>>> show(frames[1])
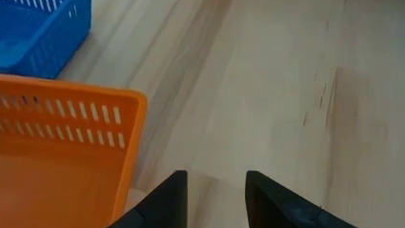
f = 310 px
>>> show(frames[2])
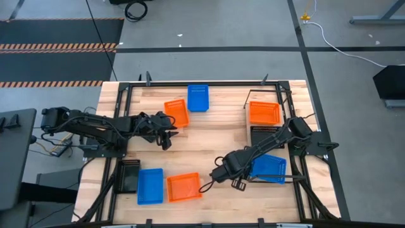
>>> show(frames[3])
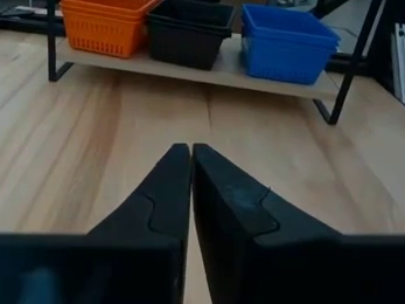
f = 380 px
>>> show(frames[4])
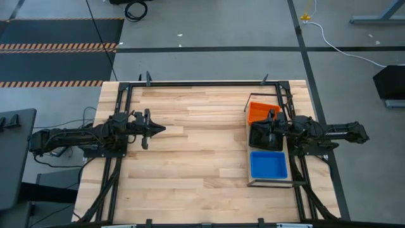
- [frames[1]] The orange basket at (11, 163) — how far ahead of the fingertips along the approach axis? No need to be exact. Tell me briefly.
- The gripper's remaining advance to be level with the orange basket at (11, 163) is 0.09 m.
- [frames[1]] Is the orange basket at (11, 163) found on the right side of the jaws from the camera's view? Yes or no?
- no
